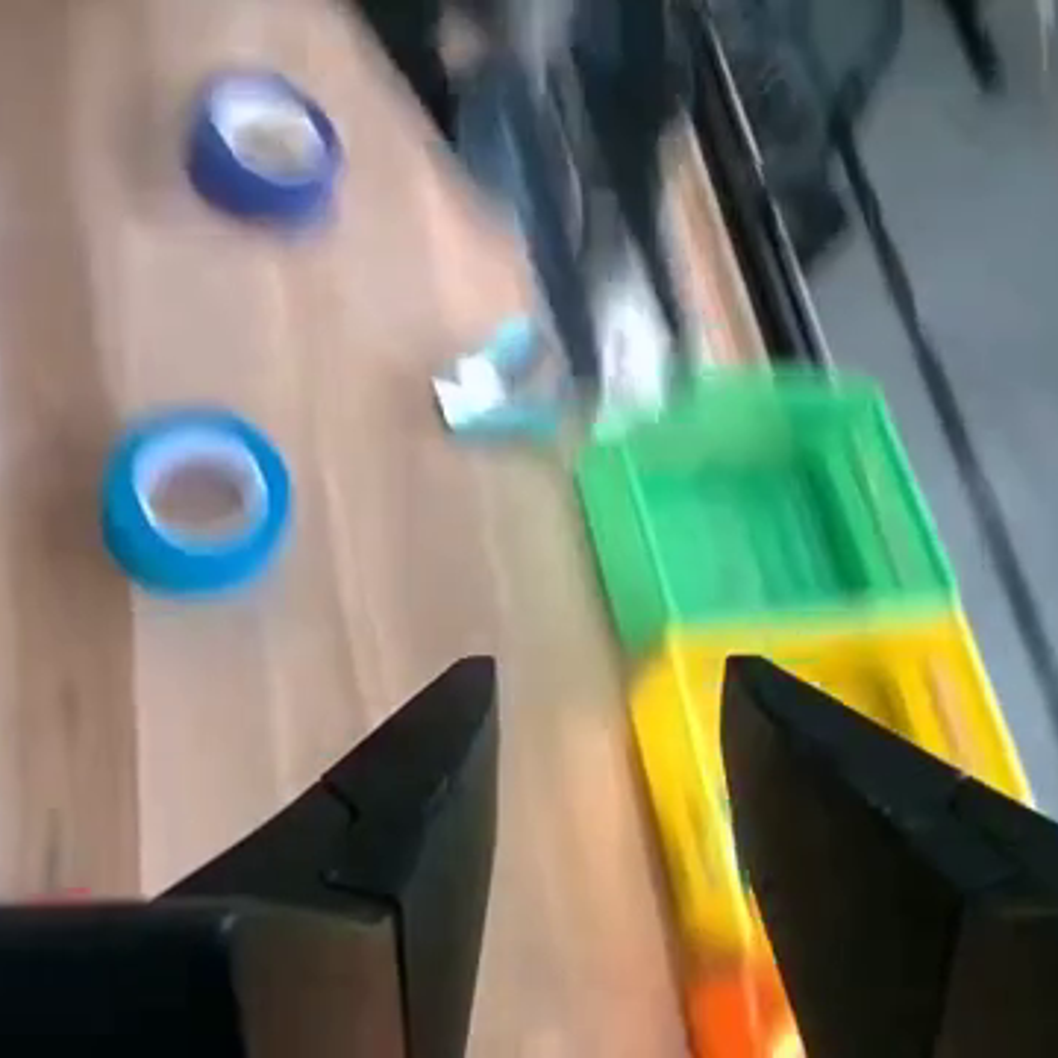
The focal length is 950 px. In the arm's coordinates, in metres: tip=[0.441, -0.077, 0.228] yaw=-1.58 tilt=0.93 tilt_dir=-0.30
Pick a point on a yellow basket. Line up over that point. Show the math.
Yellow basket: pixel (897, 665)
Where the gripper would land: (296, 930)
Gap right in the image ≈ 0.247 m
Gap up in the image ≈ 0.118 m
Image right, in the arm's axes = (cos(yaw), sin(yaw)) = (cos(-1.58), sin(-1.58)) = (-0.009, -1.000)
Image up, in the arm's axes = (-sin(yaw), cos(yaw)) = (1.000, -0.009)
Move = gap right · image right + gap up · image up = 0.247 · (-0.009, -1.000) + 0.118 · (1.000, -0.009) = (0.116, -0.248) m
Target = tip + move = (0.441, -0.077) + (0.116, -0.248) = (0.557, -0.325) m
Length of the move = √(0.116² + (-0.248)²) = 0.274 m
Already lined up (within 0.02 m)? 0.274 ≥ 0.02, so no
